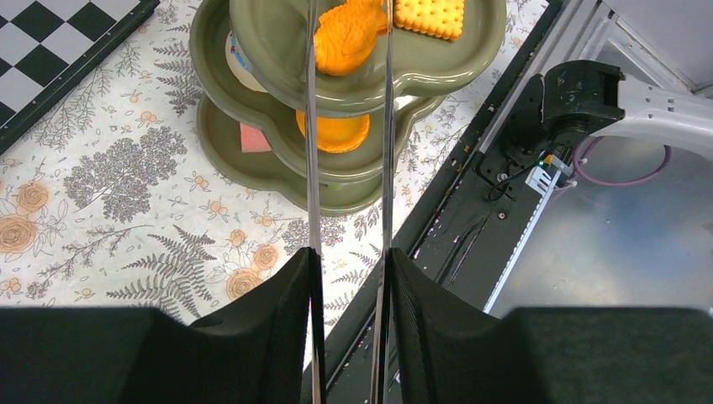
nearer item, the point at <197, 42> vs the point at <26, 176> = point at <197, 42>
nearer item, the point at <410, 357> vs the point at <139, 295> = point at <410, 357>
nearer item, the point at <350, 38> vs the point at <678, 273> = point at <350, 38>
